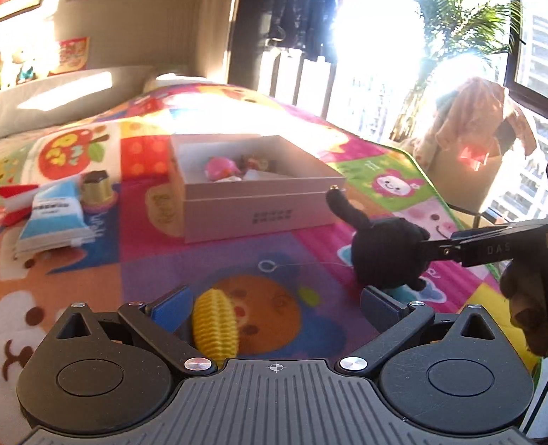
Camera-to-blue-and-white tissue pack near column 52, row 220 range? Roughly is fine. Reply in plain English.
I'd say 199 mm.

Estimate the depth separation of the small gold-coloured container near column 96, row 188 relative to the yellow corn toy near column 215, row 322. Roughly is fine. Reply in plain English.
Just about 116 mm.

Work out how far the yellow corn toy near column 215, row 322 is from the small gold-coloured container near column 96, row 188. Roughly is fine. Reply in plain English.
Estimated: 242 mm.

What's the spatial distance between the open white box near column 253, row 209 and the blue-and-white tissue pack near column 52, row 220? Roughly is fine. Reply in plain English.
Roughly 219 mm.

Which is the more distant of the open white box near column 253, row 209 and the spot at pixel column 312, row 100? Reply in plain English.
The spot at pixel column 312, row 100 is deeper.

